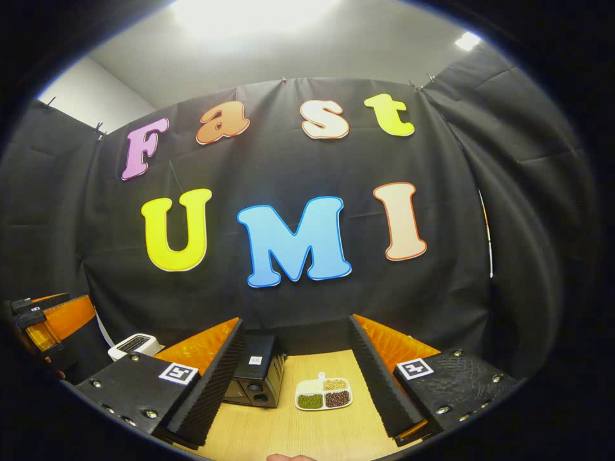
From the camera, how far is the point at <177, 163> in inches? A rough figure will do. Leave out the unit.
25

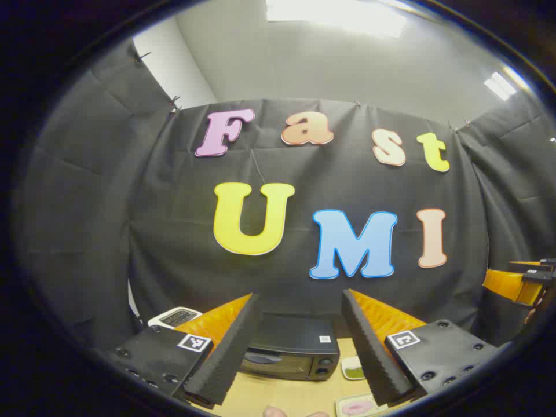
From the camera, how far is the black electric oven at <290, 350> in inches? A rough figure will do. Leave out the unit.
13

